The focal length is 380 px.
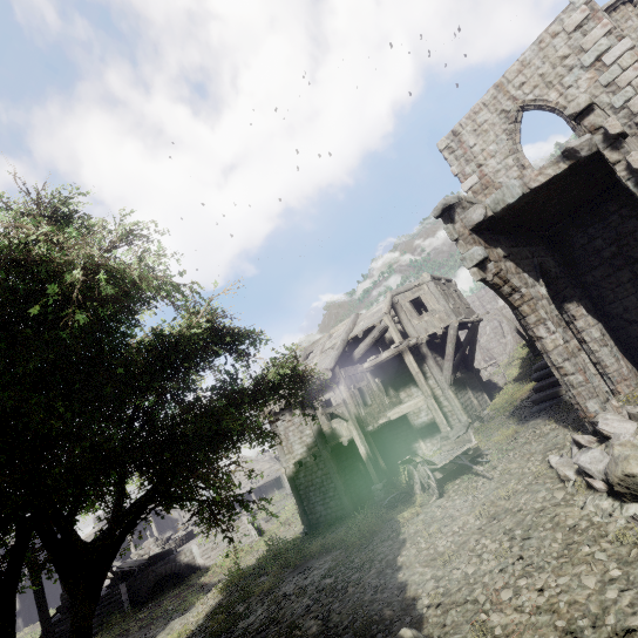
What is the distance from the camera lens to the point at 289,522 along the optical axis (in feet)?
86.5

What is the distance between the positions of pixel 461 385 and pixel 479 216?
13789 mm

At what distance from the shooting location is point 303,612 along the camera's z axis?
9.13 m

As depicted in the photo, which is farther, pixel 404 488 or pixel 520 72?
pixel 404 488

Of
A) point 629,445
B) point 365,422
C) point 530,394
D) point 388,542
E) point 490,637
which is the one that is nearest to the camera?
point 490,637

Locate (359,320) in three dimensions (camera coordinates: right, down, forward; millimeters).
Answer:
(2335, 132, 21013)

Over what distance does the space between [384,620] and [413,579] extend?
3.62ft

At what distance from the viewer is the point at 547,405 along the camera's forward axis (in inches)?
540

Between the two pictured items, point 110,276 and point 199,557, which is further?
point 199,557

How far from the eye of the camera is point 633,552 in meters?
4.84

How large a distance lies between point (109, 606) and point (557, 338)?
2746cm

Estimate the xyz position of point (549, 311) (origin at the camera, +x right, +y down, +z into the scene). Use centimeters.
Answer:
(603, -19, 959)

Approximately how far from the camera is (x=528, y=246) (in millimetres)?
11117

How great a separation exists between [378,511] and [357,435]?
341cm

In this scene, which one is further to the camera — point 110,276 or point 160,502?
point 160,502

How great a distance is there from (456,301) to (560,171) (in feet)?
43.2

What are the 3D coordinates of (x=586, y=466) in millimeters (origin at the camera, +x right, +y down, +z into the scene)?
(4951, 2718, 6683)

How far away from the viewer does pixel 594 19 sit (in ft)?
36.9

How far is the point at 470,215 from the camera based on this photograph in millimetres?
9126

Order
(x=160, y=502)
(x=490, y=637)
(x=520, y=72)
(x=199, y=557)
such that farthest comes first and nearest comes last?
(x=199, y=557)
(x=520, y=72)
(x=160, y=502)
(x=490, y=637)

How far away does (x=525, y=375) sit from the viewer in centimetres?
2443

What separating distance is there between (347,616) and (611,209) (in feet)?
44.1

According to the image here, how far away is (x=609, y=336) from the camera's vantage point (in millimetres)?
11313
